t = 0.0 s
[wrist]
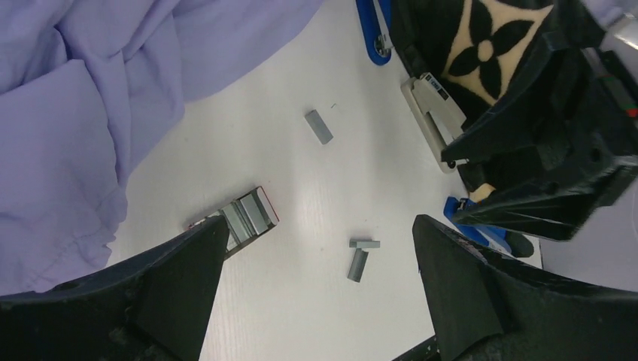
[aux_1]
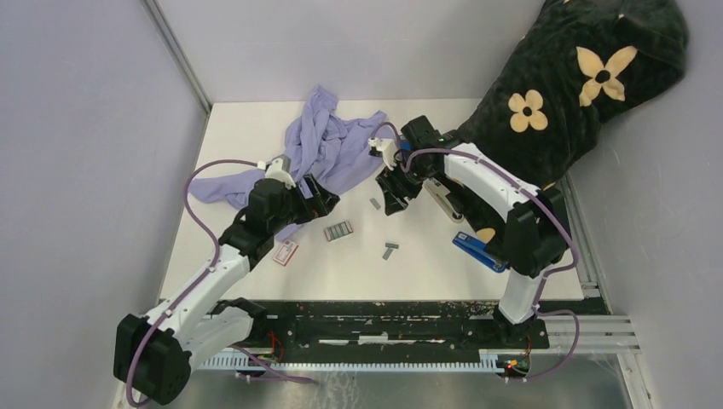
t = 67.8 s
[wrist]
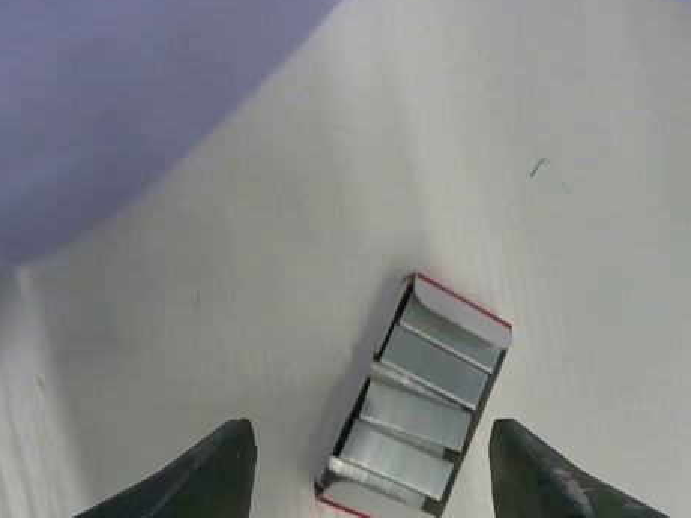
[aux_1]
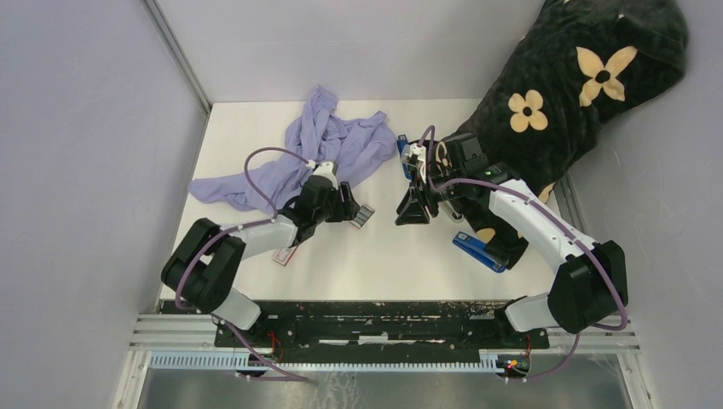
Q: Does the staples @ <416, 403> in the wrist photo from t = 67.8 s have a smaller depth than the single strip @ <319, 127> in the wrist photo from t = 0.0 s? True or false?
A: true
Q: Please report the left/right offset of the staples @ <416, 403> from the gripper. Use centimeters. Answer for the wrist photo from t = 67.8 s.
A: right 1.4
